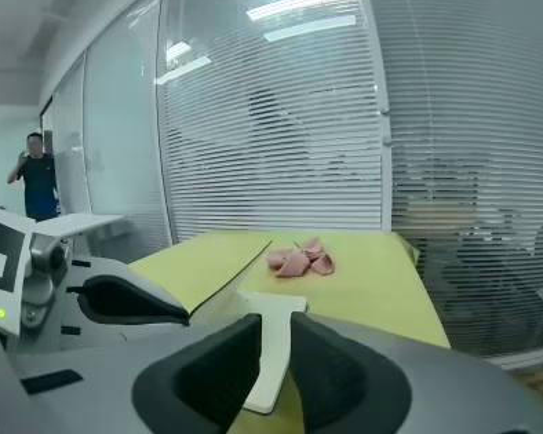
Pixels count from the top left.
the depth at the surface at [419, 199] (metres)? 0.623
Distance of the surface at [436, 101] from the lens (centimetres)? 52.5
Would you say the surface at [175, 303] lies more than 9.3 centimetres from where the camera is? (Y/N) Y.
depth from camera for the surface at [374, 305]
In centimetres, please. 31.6
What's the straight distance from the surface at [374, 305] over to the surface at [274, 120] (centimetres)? 69.0
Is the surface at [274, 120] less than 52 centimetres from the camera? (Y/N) N.
